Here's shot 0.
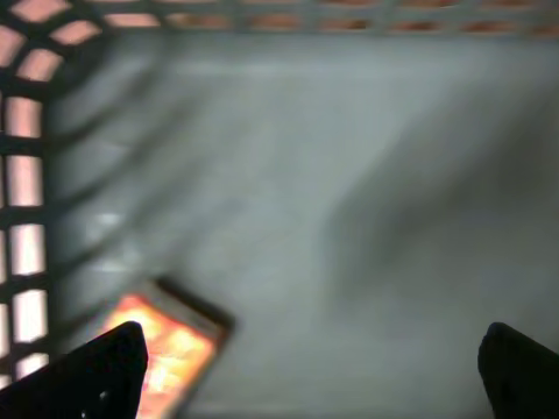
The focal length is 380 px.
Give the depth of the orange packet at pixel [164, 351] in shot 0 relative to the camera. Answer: 20.3 cm
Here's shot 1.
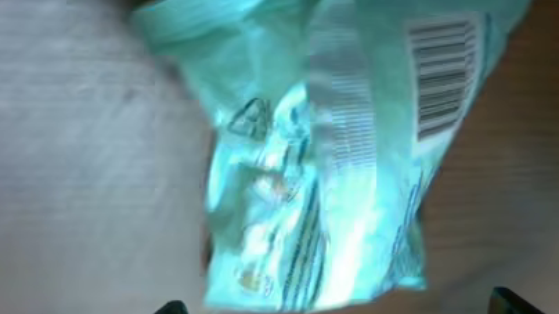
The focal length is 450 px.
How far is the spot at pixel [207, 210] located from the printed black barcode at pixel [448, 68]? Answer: 8.6 cm
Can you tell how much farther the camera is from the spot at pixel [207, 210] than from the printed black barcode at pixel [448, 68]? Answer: 4.8 cm
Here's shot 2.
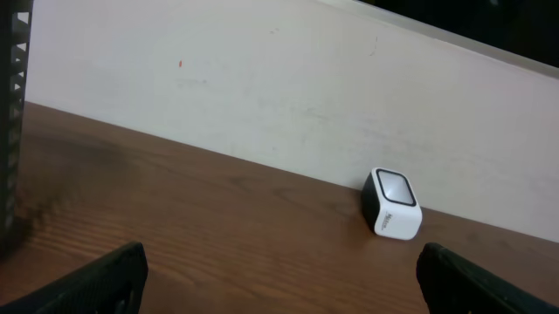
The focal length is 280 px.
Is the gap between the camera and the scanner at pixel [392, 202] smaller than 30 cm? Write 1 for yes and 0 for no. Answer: 0
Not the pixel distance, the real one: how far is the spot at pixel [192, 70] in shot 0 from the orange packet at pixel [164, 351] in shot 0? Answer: 15.2 cm
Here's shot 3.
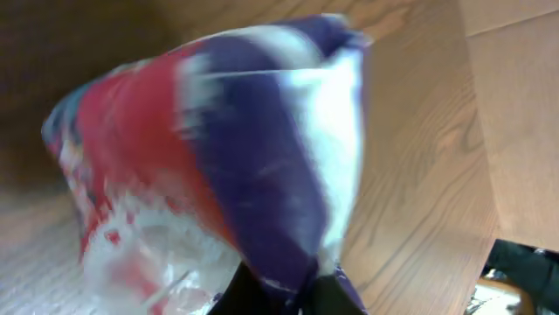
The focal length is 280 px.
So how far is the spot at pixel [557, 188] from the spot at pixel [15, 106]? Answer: 68.4 cm
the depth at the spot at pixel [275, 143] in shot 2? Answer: 60.9 cm
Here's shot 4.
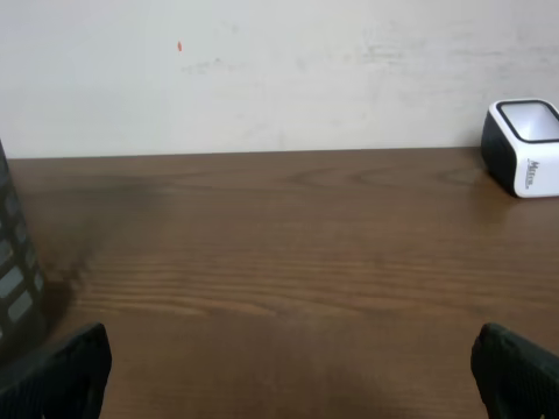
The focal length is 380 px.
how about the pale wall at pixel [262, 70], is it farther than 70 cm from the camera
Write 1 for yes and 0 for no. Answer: 0
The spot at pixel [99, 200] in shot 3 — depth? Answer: 12.0 cm
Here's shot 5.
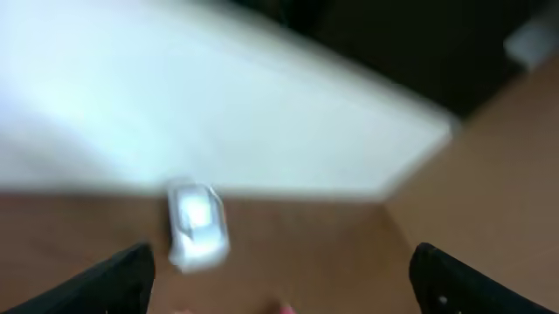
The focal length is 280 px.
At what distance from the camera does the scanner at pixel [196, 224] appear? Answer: 50.8 cm
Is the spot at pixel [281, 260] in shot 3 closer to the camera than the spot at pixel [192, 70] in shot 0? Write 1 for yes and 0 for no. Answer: 1
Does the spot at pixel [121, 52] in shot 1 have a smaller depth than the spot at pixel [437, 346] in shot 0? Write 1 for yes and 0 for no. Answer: 1
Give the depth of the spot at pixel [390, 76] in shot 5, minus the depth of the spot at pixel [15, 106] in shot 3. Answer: 49.3 cm
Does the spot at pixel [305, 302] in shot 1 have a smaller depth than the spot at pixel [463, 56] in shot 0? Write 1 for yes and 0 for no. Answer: 1
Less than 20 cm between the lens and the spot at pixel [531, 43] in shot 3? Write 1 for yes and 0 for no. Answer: 0
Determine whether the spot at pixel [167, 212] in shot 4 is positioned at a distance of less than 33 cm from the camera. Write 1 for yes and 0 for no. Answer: 0
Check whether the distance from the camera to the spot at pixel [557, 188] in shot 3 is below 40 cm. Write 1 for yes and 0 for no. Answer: 0
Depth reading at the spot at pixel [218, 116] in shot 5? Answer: 49.1 cm
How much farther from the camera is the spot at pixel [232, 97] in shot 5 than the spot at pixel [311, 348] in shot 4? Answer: 17.9 cm
